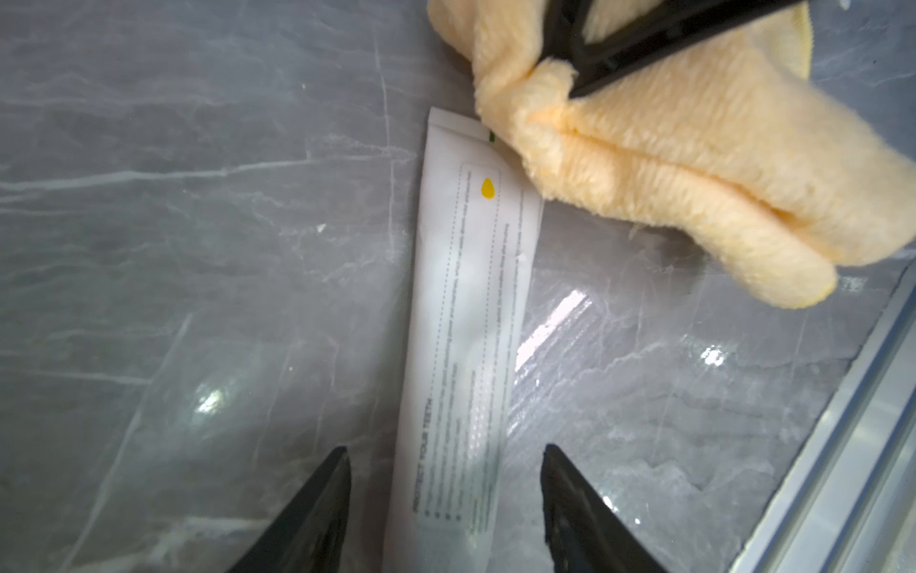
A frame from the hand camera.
The side-to-side move that centers the gripper on the fluffy yellow cloth at x=669, y=164 is 5.9 centimeters to the right.
To aim the arm at the white plastic toothpaste tube at x=471, y=323, jog it 0.6 centimeters to the right and 3.2 centimeters up.
Depth-wise, along the approach, the fluffy yellow cloth at x=669, y=164 lies in front of the fingers by 2.9 centimeters.
